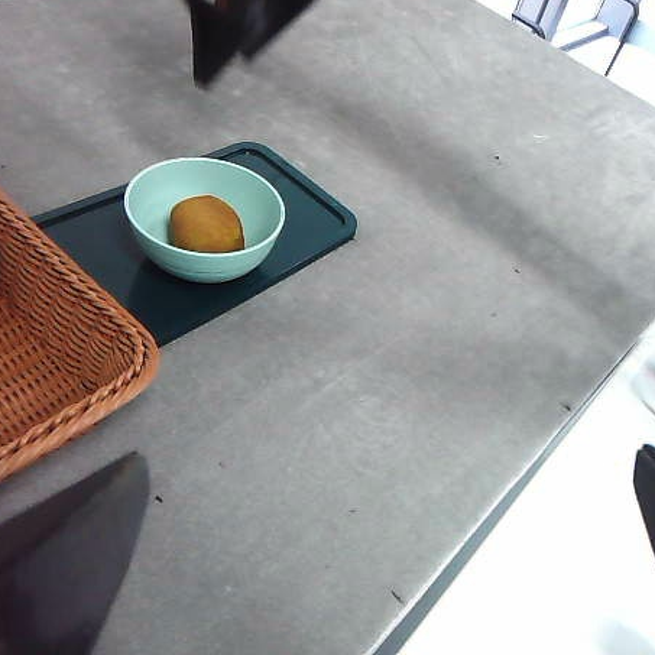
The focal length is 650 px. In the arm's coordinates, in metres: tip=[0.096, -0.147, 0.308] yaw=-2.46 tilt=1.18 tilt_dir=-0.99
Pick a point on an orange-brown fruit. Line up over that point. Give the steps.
Orange-brown fruit: pixel (207, 226)
Where the gripper would land: below the picture
Error right in the picture ≈ -0.100 m
Error up in the picture ≈ 0.351 m
Picture right, in the arm's axes = (cos(yaw), sin(yaw)) = (cos(-2.46), sin(-2.46)) = (-0.777, -0.630)
Picture up, in the arm's axes = (-sin(yaw), cos(yaw)) = (0.630, -0.777)
Move = error right · picture right + error up · picture up = -0.100 · (-0.777, -0.630) + 0.351 · (0.630, -0.777) = (0.299, -0.210) m
Target = tip + move = (0.096, -0.147) + (0.299, -0.210) = (0.395, -0.357) m
Distance to move = √(0.299² + (-0.210)²) = 0.365 m
Already lined up (within 0.02 m)? 0.365 ≥ 0.02, so no
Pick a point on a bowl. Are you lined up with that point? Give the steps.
Bowl: pixel (232, 268)
Where the gripper would land: below the picture
Error right in the picture ≈ -0.075 m
Error up in the picture ≈ 0.320 m
Picture right, in the arm's axes = (cos(yaw), sin(yaw)) = (cos(-2.46), sin(-2.46)) = (-0.777, -0.630)
Picture up, in the arm's axes = (-sin(yaw), cos(yaw)) = (0.630, -0.777)
Move = error right · picture right + error up · picture up = -0.075 · (-0.777, -0.630) + 0.320 · (0.630, -0.777) = (0.260, -0.201) m
Target = tip + move = (0.096, -0.147) + (0.260, -0.201) = (0.356, -0.348) m
Distance to move = √(0.260² + (-0.201)²) = 0.329 m
Lined up (within 0.02 m)? 0.329 ≥ 0.02, so no
